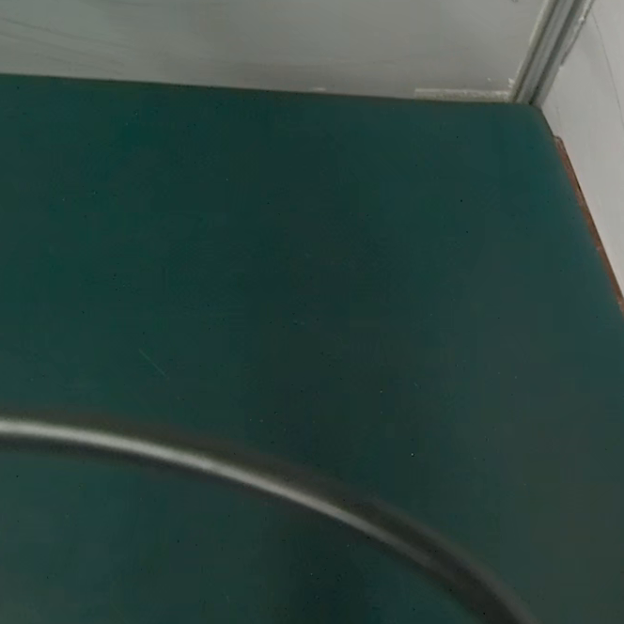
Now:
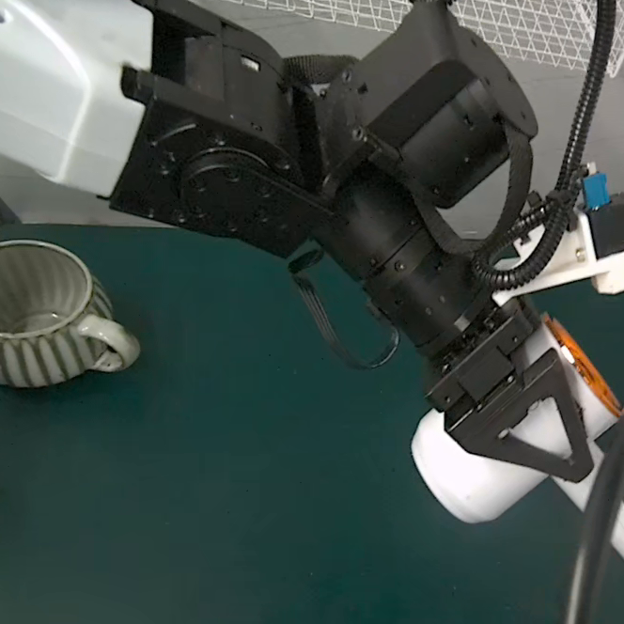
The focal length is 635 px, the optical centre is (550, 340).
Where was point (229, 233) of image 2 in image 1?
moved
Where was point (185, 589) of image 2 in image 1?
out of view
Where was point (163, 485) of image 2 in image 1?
out of view
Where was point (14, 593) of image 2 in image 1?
out of view
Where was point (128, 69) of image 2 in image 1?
moved
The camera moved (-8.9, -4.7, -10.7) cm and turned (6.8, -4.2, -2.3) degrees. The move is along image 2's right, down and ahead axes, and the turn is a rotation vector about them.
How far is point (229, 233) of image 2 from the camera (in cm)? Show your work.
Match in image 1: it moved, so can't triangulate
Depth ≈ 26.2 cm
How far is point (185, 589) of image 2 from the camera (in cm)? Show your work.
Match in image 1: out of view, so can't triangulate
Depth ≈ 48.4 cm
